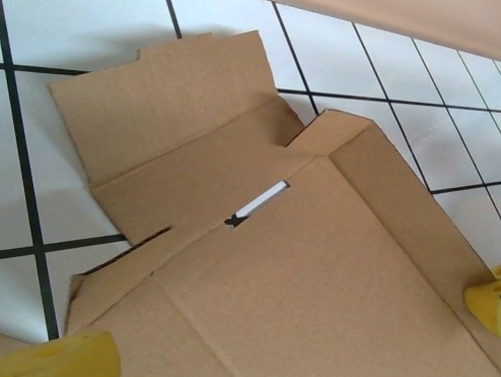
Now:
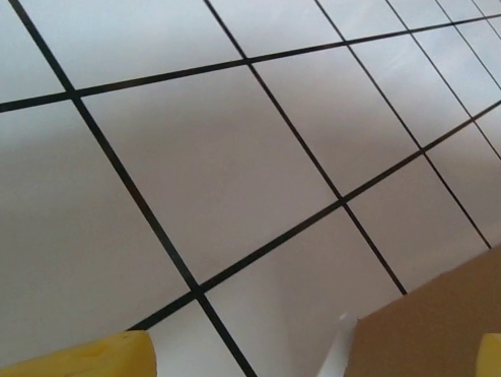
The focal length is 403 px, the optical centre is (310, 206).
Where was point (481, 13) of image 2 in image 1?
[485, 105]
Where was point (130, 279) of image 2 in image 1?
out of view
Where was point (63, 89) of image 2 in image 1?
[1, 61]
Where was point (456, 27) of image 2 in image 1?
[448, 110]
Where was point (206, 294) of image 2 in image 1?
[46, 253]
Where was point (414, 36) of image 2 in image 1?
[392, 105]
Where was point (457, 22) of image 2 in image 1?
[452, 106]
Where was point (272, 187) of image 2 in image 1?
[164, 188]
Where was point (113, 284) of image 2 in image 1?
out of view
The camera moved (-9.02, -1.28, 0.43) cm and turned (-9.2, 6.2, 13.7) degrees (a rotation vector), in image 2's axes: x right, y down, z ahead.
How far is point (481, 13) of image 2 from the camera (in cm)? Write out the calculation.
In image 1: (485, 105)
Lens distortion: small
Corrected for the turn = (485, 105) rotated by (9.2, -6.2, -13.7) degrees = (408, 3)
Parallax in x = 408 − 481 = -73 px
Pixels from centre = 408 − 310 = 98 px
Depth = (focal length × move right − pixels from centre × move ahead) / parallax = (403 × (-9.02) − 98 × 0.43) / (-73) = (-3635.06 − 42.14) / (-73) = -3677.2 / (-73) = 50.4 cm
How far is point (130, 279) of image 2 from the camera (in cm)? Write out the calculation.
In image 1: out of view, so can't triangulate
Estimated depth ≈ 15.2 cm
